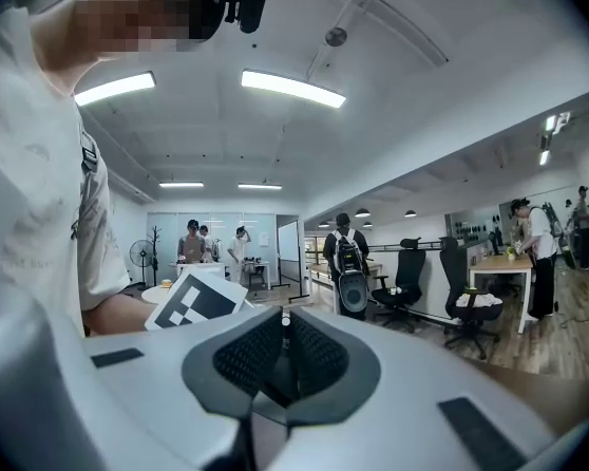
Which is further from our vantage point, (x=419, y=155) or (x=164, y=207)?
(x=164, y=207)

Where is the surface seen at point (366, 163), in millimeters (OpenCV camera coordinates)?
(1438, -1415, 2824)

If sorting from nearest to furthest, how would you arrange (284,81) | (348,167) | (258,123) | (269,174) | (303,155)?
(284,81), (258,123), (348,167), (303,155), (269,174)

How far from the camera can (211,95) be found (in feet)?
6.440

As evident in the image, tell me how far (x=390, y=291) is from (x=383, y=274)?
618 mm

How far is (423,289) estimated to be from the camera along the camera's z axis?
180.1 centimetres

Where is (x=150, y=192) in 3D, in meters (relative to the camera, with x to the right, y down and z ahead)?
(-4.834, -1.395, 4.097)

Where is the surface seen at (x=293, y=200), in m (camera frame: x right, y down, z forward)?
(-0.017, -1.297, 5.730)

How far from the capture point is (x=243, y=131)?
304.4 centimetres

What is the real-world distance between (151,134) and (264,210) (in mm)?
3935

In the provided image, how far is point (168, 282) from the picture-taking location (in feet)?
4.472

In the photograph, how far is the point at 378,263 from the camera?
263.2cm

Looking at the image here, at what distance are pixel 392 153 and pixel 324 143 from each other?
185.7cm

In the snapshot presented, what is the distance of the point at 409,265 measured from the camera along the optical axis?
1916mm

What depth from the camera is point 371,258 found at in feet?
9.190

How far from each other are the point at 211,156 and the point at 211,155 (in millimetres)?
52

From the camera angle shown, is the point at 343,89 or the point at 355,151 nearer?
the point at 343,89

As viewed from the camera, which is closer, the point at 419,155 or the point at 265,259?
the point at 419,155

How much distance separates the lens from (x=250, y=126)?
2.900 metres

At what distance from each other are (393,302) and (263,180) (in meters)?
5.157

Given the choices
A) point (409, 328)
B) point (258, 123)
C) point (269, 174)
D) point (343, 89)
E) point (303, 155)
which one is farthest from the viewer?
point (269, 174)

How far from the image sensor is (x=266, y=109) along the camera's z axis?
2478 mm

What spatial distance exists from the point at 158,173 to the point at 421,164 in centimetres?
679.8
